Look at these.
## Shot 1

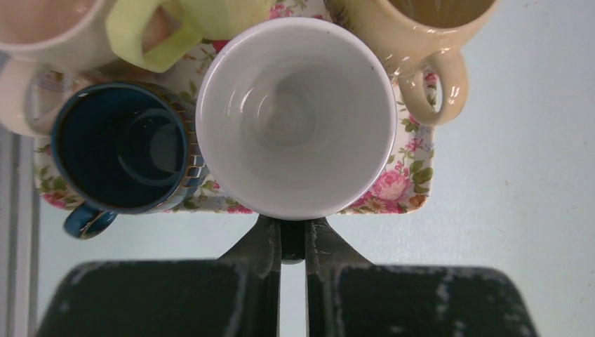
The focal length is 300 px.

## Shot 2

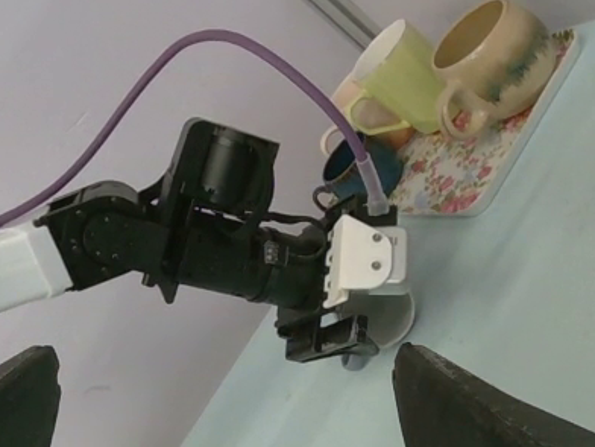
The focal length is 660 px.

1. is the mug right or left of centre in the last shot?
Right
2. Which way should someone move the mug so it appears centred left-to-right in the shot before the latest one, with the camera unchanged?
Right
